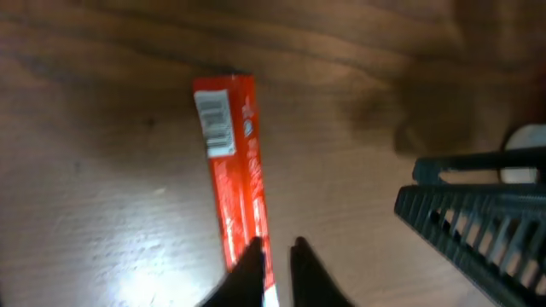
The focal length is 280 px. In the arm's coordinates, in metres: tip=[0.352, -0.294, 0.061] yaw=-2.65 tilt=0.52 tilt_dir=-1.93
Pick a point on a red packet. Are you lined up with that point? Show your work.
Red packet: at (235, 171)
Going straight down, the gripper lands at: (230, 204)
Error right in the picture ≈ 0.001 m
Error up in the picture ≈ 0.017 m
Picture right, in the arm's axes = (cos(yaw), sin(yaw)) = (cos(-2.65), sin(-2.65)) = (-0.882, -0.472)
Picture up, in the arm's axes = (-sin(yaw), cos(yaw)) = (0.472, -0.882)
Move = error right × picture right + error up × picture up = 0.001 × (-0.882, -0.472) + 0.017 × (0.472, -0.882) = (0.007, -0.015) m
Goal = tip + move = (0.352, -0.294) + (0.007, -0.015) = (0.359, -0.309) m
Length of the move = √(0.007² + (-0.015)²) = 0.017 m
Lined up (within 0.02 m)? 0.017 < 0.02, so yes
